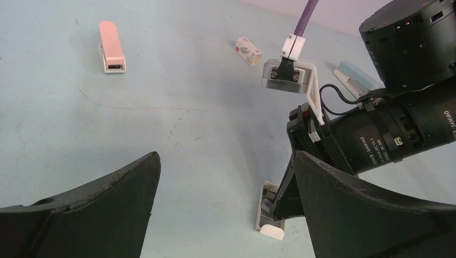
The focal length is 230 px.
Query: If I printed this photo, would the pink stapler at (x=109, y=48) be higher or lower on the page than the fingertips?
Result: higher
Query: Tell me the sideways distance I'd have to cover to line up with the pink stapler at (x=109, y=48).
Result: 6.1 inches left
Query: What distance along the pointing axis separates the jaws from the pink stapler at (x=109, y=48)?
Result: about 7.7 inches
